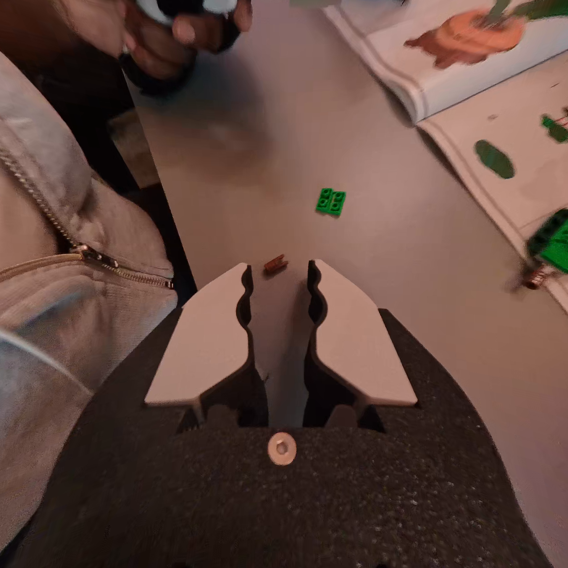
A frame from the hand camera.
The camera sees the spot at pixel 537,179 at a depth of 15.6 centimeters.
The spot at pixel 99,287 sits 13.5 centimeters from the camera.
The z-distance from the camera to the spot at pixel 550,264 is 13.4 centimeters.
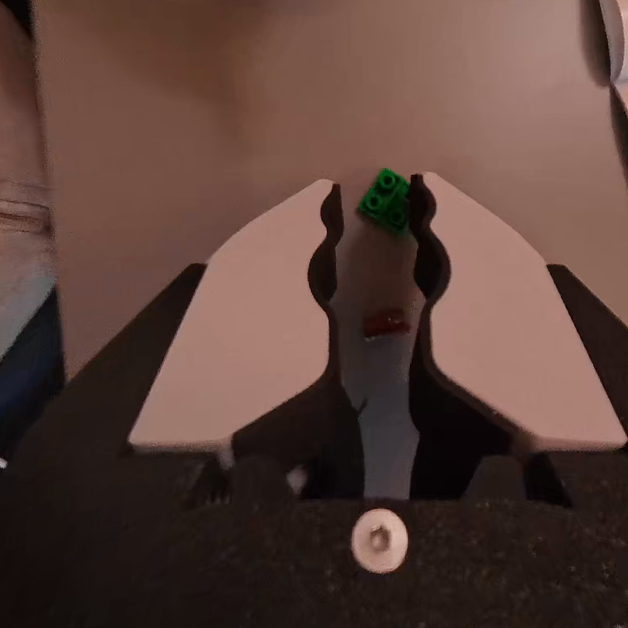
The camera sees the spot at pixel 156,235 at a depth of 15.3 centimeters.
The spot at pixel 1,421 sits 27.0 centimeters from the camera.
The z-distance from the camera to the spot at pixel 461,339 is 7.7 centimeters.
